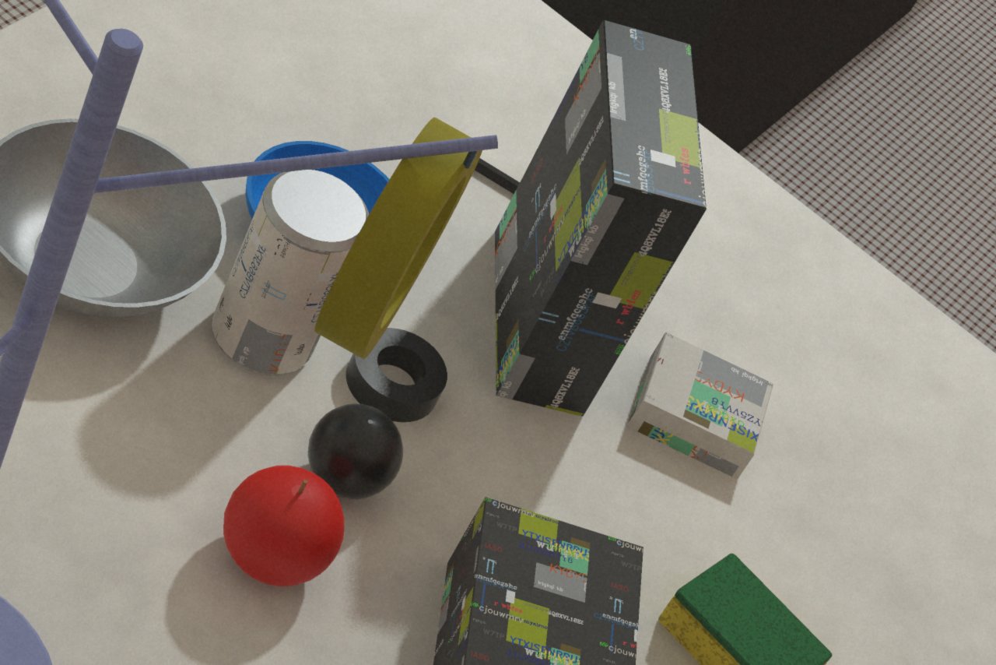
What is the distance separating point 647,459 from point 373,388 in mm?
192

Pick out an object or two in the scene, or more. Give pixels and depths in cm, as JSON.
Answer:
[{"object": "ball", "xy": [355, 451], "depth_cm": 141.5}]

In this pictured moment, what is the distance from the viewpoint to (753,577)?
148.5cm

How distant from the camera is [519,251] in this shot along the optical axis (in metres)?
1.583

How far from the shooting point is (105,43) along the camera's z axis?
0.938 m

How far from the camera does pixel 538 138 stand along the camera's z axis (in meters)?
1.739

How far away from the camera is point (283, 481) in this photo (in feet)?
4.473

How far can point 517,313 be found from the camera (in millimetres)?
1551

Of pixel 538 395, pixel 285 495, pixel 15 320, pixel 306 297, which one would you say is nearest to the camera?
pixel 15 320

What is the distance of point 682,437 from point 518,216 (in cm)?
18.2

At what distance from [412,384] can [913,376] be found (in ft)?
1.279

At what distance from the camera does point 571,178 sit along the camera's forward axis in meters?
1.505

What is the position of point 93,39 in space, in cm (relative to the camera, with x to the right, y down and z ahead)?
(-27.3, -19.8, 164.2)

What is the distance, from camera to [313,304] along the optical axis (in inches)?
57.14

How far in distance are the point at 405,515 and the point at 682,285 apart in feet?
1.069

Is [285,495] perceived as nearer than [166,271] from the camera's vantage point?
Yes

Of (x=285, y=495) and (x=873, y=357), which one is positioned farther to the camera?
(x=873, y=357)

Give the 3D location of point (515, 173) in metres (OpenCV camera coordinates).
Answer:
(0.012, -0.112, 1.705)
